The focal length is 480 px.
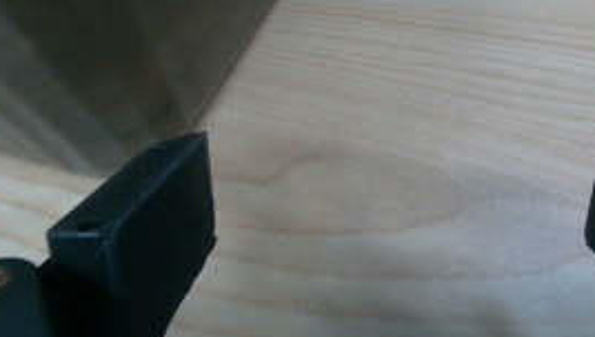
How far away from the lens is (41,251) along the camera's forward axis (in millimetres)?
144

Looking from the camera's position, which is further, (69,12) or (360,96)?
(360,96)

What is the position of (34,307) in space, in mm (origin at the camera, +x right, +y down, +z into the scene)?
(-28, 15, 57)

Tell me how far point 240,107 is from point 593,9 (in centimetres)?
13.6

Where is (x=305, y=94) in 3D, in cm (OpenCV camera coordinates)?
(0.3, -2.5, 16.2)

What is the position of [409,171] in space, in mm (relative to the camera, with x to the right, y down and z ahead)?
(34, 1, 143)

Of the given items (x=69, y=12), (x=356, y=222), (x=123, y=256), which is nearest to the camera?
(x=123, y=256)

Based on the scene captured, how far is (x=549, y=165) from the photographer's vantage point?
0.452 ft

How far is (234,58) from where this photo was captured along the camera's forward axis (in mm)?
173

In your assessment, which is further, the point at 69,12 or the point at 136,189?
the point at 69,12

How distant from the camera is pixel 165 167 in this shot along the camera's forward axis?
0.08 m

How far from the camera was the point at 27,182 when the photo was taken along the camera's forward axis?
0.16 meters

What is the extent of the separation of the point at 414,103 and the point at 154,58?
80 millimetres

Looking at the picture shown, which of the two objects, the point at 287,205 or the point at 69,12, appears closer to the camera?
the point at 69,12

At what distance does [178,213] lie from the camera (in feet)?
0.26

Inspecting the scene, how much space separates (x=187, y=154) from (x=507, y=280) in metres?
0.09

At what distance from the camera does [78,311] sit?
6.6cm

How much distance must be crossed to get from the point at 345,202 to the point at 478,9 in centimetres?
9.5

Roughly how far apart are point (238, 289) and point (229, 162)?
0.04 metres

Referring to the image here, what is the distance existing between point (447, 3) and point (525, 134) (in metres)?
0.06

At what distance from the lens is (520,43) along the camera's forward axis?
16.3cm

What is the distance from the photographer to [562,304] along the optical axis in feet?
0.39

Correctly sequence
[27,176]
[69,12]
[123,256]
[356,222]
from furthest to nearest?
[27,176] → [356,222] → [69,12] → [123,256]
